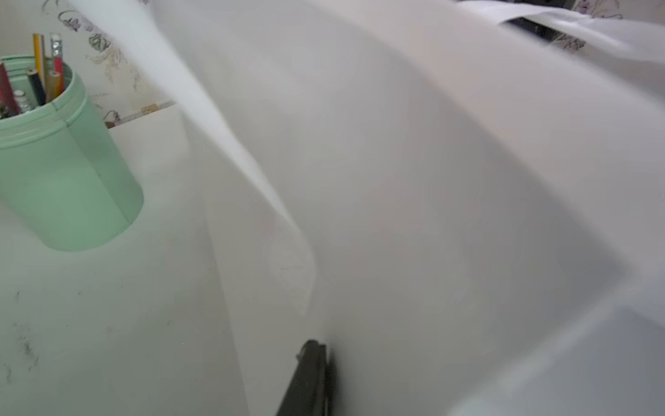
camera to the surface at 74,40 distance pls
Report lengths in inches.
16.7
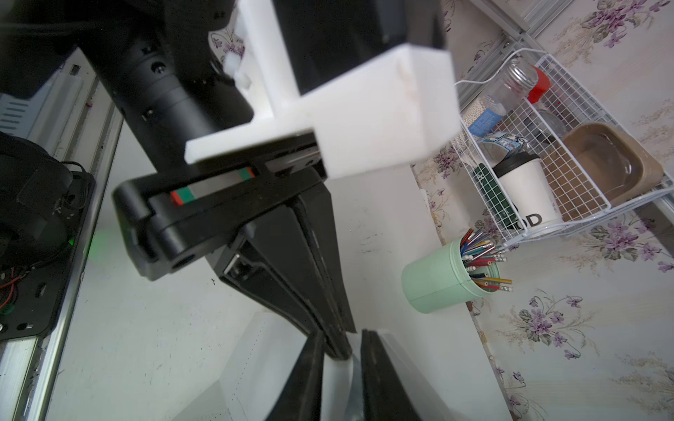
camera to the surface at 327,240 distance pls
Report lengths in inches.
4.6
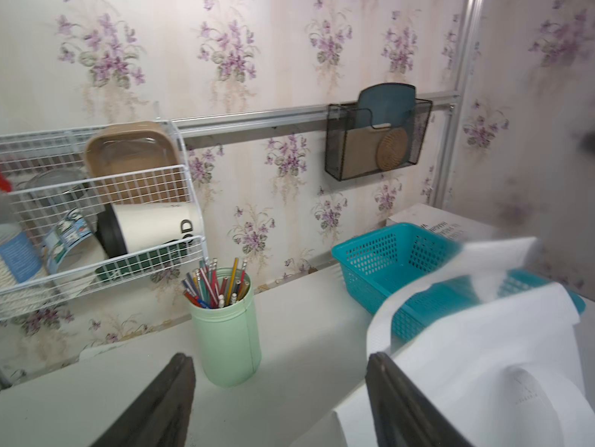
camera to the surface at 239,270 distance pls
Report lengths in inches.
17.4
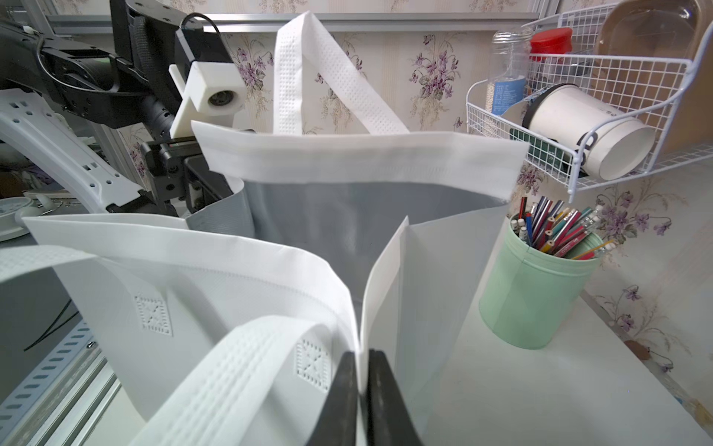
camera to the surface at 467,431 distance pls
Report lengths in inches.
11.2
